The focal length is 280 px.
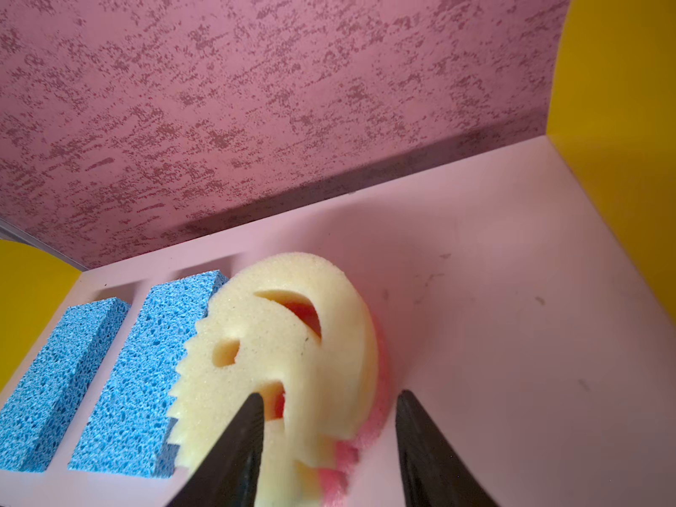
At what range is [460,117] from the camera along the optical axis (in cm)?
30.7

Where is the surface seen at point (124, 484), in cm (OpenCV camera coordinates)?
(-12.3, 12.4, 16.1)

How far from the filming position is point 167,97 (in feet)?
1.006

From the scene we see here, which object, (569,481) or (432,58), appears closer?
(569,481)

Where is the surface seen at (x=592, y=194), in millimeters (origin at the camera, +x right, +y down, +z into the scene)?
(127, -28, 148)

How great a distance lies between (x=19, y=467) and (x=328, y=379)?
23.3cm

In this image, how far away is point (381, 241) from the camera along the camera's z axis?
0.187 metres

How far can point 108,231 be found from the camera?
1.700 ft

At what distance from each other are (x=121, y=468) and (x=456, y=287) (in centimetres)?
20.2

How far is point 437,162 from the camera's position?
35.1 cm

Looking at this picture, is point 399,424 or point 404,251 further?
point 404,251

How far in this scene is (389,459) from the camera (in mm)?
121

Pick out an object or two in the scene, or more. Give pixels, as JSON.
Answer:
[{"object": "smiley sponge", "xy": [276, 342]}]

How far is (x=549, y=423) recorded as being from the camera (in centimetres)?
10.9

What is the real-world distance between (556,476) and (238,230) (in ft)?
0.807

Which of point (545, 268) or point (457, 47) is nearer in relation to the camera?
point (545, 268)

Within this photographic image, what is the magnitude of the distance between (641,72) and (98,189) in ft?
1.917

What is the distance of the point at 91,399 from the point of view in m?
0.212
